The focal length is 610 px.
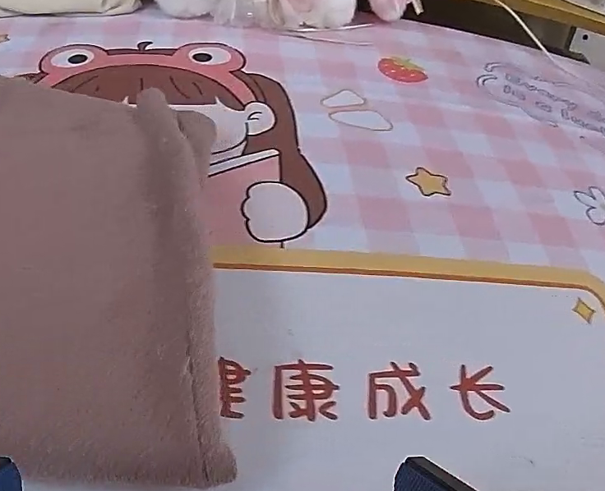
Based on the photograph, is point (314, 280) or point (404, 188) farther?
point (404, 188)

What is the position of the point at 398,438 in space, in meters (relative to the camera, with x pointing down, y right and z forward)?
(0.071, 0.037, 0.221)

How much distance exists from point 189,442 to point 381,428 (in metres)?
0.07

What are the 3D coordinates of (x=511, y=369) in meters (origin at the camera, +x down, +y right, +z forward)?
(0.051, 0.093, 0.256)

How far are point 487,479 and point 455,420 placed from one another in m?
0.03

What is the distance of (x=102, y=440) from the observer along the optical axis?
0.637 ft

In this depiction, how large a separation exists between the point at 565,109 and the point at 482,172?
0.15m

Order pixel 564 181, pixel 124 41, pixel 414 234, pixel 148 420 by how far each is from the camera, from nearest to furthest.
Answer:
pixel 148 420
pixel 414 234
pixel 564 181
pixel 124 41

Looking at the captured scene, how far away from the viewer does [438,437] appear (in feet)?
0.74

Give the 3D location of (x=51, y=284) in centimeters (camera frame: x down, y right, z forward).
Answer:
(1.5, -10.1, 23.4)

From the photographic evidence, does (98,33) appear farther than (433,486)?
Yes

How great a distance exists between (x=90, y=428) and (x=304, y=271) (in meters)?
0.12

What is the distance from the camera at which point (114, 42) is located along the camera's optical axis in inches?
16.39

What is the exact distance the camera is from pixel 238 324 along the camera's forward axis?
247 mm

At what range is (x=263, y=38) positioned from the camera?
1.467ft

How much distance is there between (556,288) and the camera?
29.9 cm

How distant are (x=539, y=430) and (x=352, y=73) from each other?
0.925 ft

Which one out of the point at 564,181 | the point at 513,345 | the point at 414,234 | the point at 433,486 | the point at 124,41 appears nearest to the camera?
the point at 433,486

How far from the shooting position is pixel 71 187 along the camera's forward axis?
0.27 meters

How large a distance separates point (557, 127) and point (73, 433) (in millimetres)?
394

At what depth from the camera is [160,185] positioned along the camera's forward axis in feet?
0.91

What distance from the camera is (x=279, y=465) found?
8.08 inches
